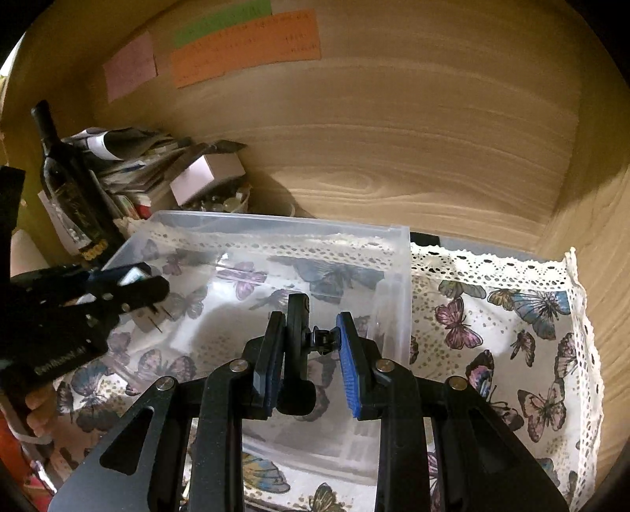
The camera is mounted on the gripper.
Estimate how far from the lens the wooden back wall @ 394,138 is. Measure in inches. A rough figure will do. About 9 in from the camera.
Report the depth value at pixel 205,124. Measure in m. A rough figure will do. 0.27 m.
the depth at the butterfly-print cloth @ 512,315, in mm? Looks like 173 mm.
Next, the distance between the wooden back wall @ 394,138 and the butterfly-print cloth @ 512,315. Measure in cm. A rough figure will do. Just about 22 cm.
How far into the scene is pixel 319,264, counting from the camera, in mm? I'd estimate 249 mm.
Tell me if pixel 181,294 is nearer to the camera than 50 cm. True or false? true
